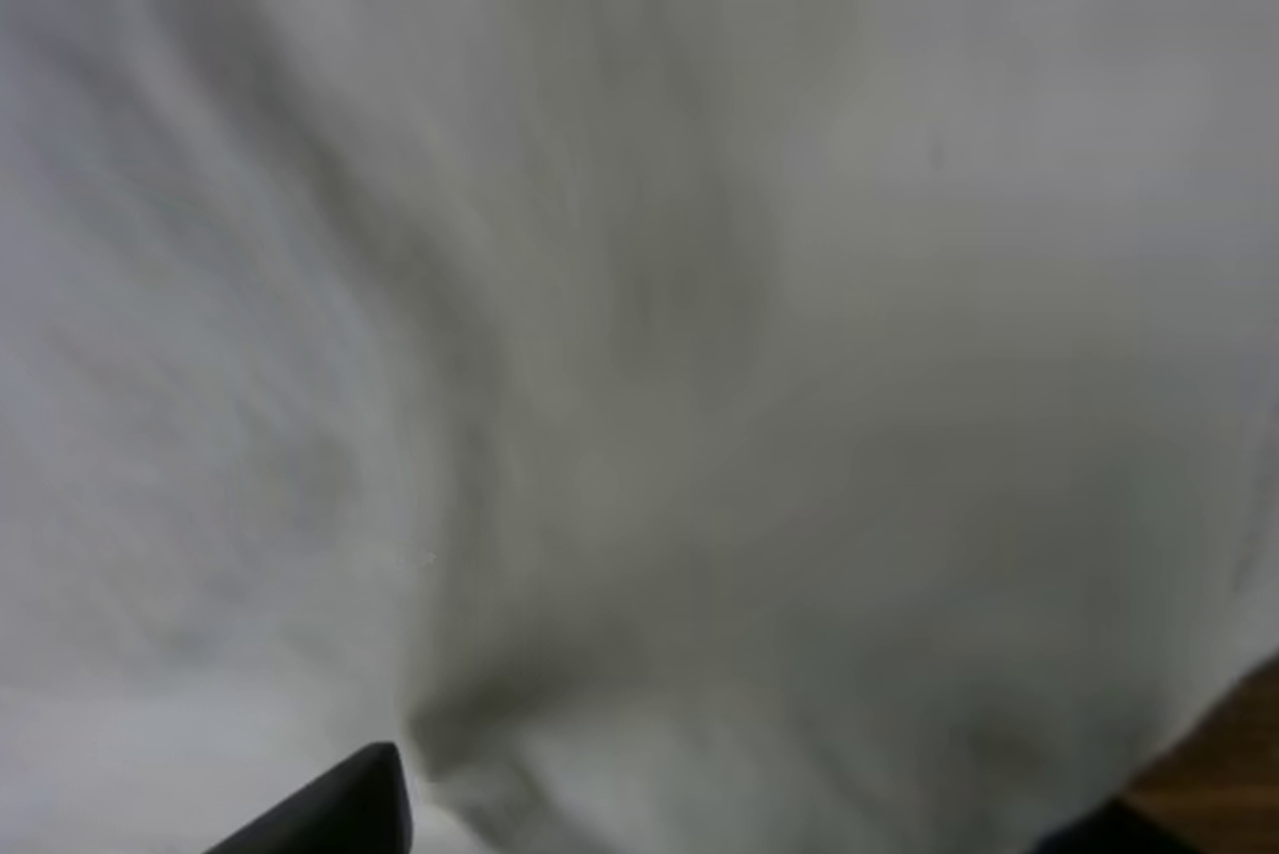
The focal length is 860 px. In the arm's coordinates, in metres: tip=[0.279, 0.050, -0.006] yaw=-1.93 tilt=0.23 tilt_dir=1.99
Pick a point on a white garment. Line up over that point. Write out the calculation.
White garment: pixel (717, 408)
Where the gripper would land: (728, 756)
Error right in the image: about 0.000 m
Error up in the image: about 0.047 m
Image right, in the arm's axes = (cos(yaw), sin(yaw)) = (cos(-1.93), sin(-1.93)) = (-0.352, -0.936)
Image up, in the arm's axes = (-sin(yaw), cos(yaw)) = (0.936, -0.352)
Move = error right * image right + error up * image up = 0.000 * (-0.352, -0.936) + 0.047 * (0.936, -0.352) = (0.044, -0.017) m
Goal = tip + move = (0.279, 0.050) + (0.044, -0.017) = (0.323, 0.033) m
Length of the move = sqrt(0.044^2 + (-0.017)^2) = 0.047 m
Lined up to begin with (within 0.02 m)? 0.047 >= 0.02, so no
